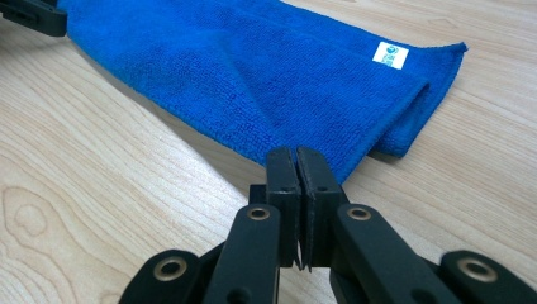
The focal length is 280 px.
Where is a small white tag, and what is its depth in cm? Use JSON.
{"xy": [390, 55], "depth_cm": 19.4}
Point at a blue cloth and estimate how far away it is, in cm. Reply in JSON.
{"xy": [260, 70], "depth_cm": 19.1}
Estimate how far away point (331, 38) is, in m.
0.21
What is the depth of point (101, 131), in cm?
18.3
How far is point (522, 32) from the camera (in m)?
0.20
